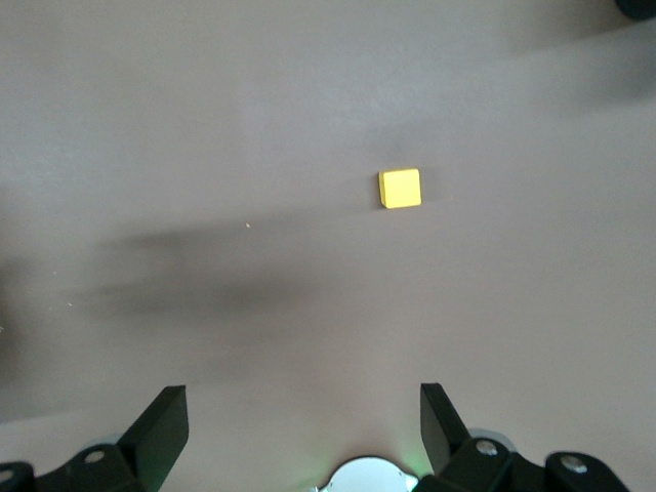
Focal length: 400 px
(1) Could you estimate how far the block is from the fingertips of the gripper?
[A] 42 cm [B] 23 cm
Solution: [A]
